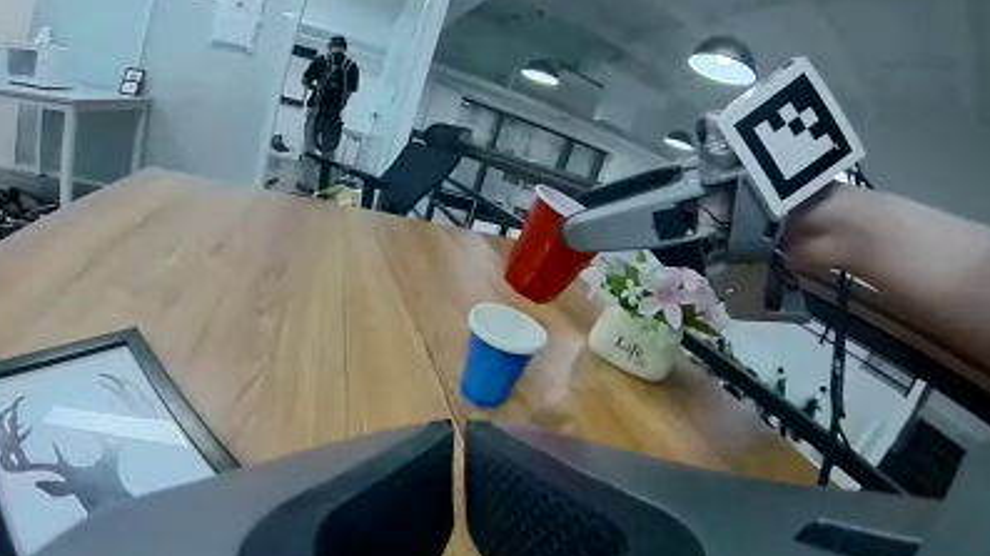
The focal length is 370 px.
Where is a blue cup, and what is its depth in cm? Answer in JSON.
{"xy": [502, 355], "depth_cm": 32.2}
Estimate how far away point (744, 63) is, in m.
2.09
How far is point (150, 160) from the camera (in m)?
2.43
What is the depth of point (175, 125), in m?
2.42
